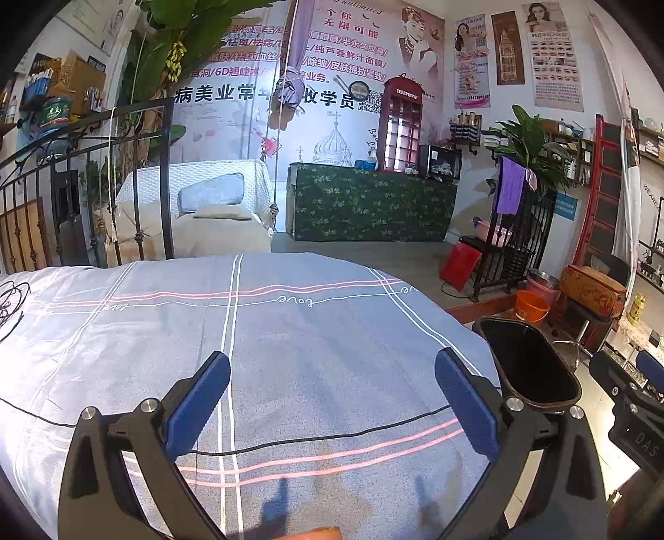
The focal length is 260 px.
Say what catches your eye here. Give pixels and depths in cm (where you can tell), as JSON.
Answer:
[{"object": "coil", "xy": [10, 297]}, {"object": "thin black cable", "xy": [311, 439]}, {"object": "bin", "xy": [527, 366], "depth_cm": 45.4}, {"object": "blue-grey striped sheet", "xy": [291, 332], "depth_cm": 36.2}]

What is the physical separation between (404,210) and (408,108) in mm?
1275

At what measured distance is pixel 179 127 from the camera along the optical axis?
5.956 feet

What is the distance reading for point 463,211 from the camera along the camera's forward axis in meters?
2.626

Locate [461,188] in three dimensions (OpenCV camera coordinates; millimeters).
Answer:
(1503, -1076, 2625)

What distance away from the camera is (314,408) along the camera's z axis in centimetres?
23.6

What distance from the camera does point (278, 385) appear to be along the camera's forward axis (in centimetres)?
26.2

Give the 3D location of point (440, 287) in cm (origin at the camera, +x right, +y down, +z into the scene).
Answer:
(75.6, 5.4, 171.1)

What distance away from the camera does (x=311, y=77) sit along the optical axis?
202.6cm

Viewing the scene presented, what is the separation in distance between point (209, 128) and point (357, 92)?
5.252 feet

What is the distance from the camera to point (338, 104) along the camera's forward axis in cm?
224.6

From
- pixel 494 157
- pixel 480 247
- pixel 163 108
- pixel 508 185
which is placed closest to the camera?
pixel 163 108

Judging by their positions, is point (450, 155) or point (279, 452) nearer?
point (279, 452)

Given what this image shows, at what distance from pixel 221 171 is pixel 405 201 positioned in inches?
70.74

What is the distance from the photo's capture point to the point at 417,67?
7.372ft

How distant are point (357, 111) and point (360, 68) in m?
0.569

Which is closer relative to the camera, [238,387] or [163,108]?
[238,387]

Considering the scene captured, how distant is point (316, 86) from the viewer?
208.5 cm
